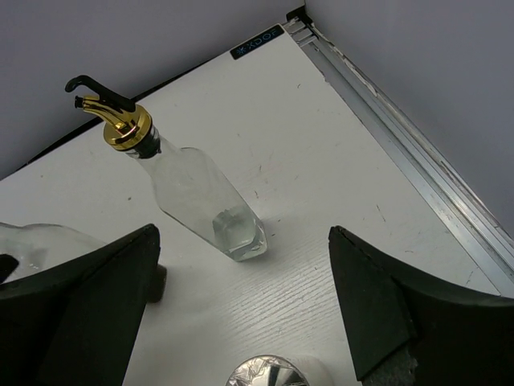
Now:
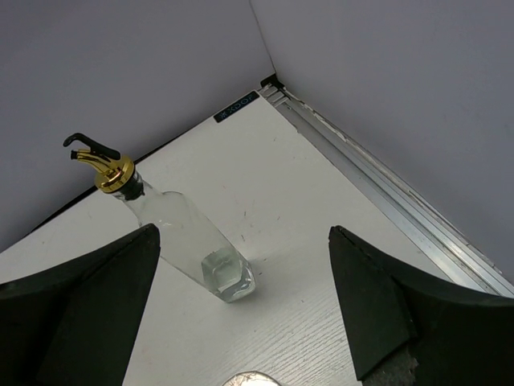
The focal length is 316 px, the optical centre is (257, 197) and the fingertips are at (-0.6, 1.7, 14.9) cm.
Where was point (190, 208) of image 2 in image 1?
[208, 167]
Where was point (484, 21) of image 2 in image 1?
out of view
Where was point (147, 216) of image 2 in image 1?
[161, 176]
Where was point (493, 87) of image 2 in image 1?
out of view
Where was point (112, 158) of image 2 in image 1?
[125, 109]
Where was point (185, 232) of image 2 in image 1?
[199, 192]
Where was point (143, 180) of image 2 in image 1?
[159, 135]
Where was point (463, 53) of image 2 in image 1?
out of view
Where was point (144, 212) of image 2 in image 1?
[159, 171]
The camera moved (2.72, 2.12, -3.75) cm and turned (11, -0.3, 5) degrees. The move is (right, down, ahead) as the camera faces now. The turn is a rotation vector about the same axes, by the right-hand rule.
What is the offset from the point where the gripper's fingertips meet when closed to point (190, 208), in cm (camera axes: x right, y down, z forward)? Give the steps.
In image 1: (208, 167)
Lens distortion: small
Without the rotation = (208, 167) rotated by (-11, 0.3, -5) degrees = (210, 232)
Parallax in y = 232 - 208 = 24 px
Pixels from centre = 232 - 197 = 35 px
Depth = (focal length * move down - pixels from centre * move ahead) / parallax = (316 * 2.12 - 35 * (-3.75)) / 24 = (669.92 - (-131.25)) / 24 = 801.17 / 24 = 33.4 cm
Right of the camera = (x - centre x) * depth / focal length = (190 - 257) * 33.4 / 316 = -7.1 cm
Down from the camera = (y - centre y) * depth / focal length = (208 - 197) * 33.4 / 316 = 1.2 cm
Offset = (right, down, depth) - fingertips = (-7.1, 1.2, 33.4) - (-0.6, 1.7, 14.9) = (-6.5, -0.5, 18.5) cm
Between the fingers? no
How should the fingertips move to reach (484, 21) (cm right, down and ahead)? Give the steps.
In image 1: out of view, so can't triangulate
Estimated depth ≈ 23.8 cm
Right of the camera ≈ 17.4 cm
Down from the camera ≈ -13.5 cm
Offset = (right, down, depth) - fingertips = (17.4, -13.5, 23.8) - (-0.6, 1.7, 14.9) = (18.0, -15.2, 8.9) cm
Between the fingers? no
